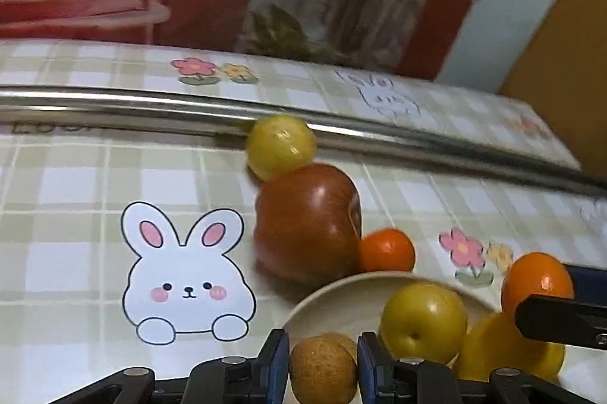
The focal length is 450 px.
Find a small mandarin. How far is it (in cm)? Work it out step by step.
Position in the image: (386, 249)
Edge pixels: (386, 228), (387, 271)
Size in pixels = sqrt((387 - 386)^2 + (271 - 228)^2) = 43 px
Real size ≈ 2.6 cm
Distance from the camera = focal length * real size / size in pixels = 450 * 2.6 / 43 = 27.2 cm
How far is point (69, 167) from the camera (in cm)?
25.3
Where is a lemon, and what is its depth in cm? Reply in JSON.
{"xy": [496, 354], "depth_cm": 20.8}
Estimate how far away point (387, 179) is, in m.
0.36
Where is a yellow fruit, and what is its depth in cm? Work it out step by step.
Position in the image: (280, 146)
Edge pixels: (246, 158), (311, 129)
Size in pixels = sqrt((311 - 246)^2 + (158 - 129)^2) = 71 px
Real size ≈ 4.7 cm
Distance from the camera = focal length * real size / size in pixels = 450 * 4.7 / 71 = 29.8 cm
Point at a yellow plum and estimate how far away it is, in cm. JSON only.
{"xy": [423, 322], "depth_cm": 21.3}
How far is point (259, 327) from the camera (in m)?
0.23
